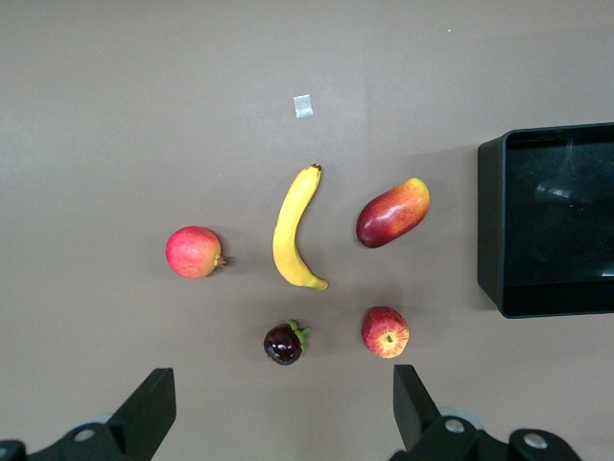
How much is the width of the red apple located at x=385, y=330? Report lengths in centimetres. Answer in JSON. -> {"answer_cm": 7.0}
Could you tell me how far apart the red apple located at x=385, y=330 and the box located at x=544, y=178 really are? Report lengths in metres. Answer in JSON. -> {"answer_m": 0.323}
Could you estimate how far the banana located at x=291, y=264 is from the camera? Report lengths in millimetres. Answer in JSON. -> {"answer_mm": 552}
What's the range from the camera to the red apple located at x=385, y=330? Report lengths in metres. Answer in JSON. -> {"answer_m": 0.535}
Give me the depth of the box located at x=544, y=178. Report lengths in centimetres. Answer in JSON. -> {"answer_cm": 54.1}
